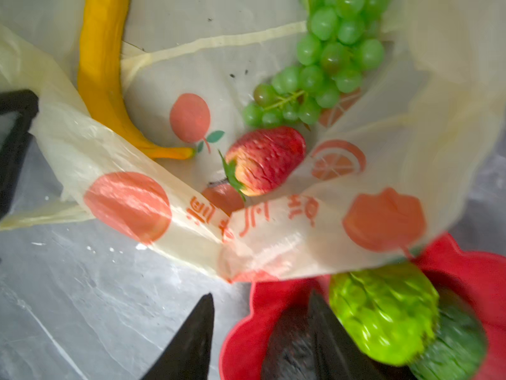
If the camera rolled a half turn around its lens axis, which side of the image would the yellow banana be on, right or left? right
If you're looking at the yellow banana in the image and want to look at the strawberry at (265,159) next, which way do you shift your gaze, right or left? right
